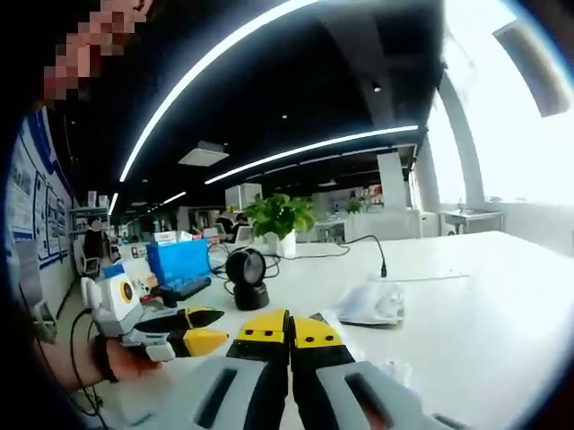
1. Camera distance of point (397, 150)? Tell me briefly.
In camera coordinates, point (397, 150) has a depth of 4.64 meters.
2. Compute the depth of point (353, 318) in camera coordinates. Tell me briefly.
Measured from the camera, point (353, 318) is 0.29 meters away.
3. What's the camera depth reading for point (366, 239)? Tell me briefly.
The range from the camera to point (366, 239) is 1.13 meters.
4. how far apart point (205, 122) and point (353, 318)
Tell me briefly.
In the real scene, point (205, 122) and point (353, 318) are separated by 3.53 meters, point to point.
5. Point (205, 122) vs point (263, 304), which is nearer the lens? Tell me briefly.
Comparing point (205, 122) and point (263, 304), the smaller distance from the camera belongs to point (263, 304).
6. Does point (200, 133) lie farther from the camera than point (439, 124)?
yes
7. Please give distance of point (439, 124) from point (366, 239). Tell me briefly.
Measured in 3D, the distance from point (439, 124) to point (366, 239) is 2.97 meters.
